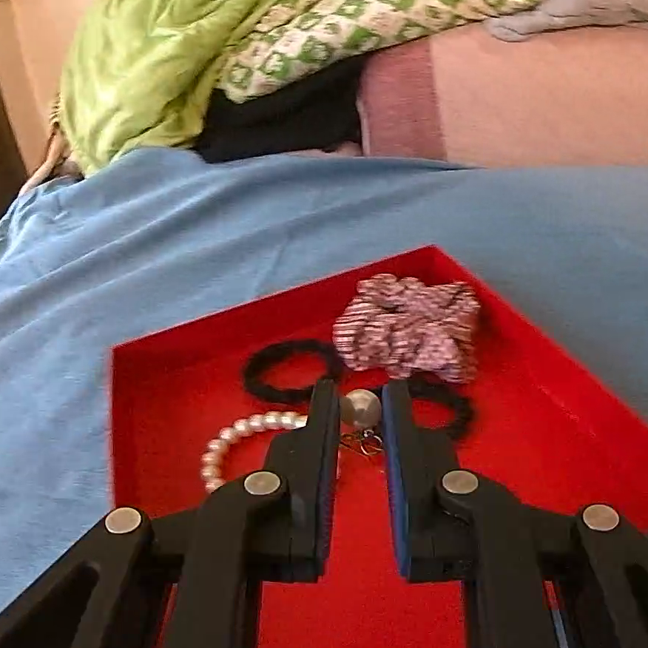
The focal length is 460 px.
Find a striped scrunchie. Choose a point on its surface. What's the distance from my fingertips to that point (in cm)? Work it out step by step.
Where the fingertips would meet: pixel (360, 394), depth ~ 13.1 cm
Striped scrunchie: pixel (410, 330), depth ~ 25.2 cm
Ahead = object depth - fingertip depth = 25.2 - 13.1 = 12.1 cm
Right of the fingertips ~ 2.7 cm
Down from the fingertips ~ -0.5 cm
Straight-line distance = sqrt(ahead**2 + right**2 + down**2) = sqrt(12.1**2 + 2.7**2 + (-0.5)**2) = 12.4 cm
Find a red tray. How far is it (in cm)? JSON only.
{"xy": [158, 374], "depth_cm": 27.8}
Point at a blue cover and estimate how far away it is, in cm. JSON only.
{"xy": [587, 241], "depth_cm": 36.7}
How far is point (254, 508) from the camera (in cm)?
7.2
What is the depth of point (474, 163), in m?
0.57
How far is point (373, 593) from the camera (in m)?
0.16
